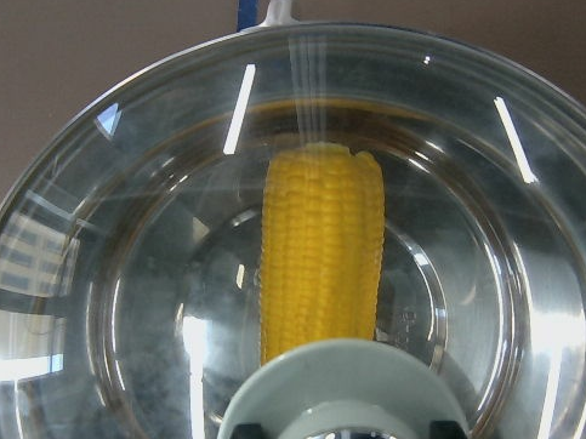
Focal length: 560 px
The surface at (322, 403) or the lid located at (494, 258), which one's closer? The surface at (322, 403)
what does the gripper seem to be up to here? handling a pot's glass lid
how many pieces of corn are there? just one
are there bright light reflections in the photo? yes, several streaks
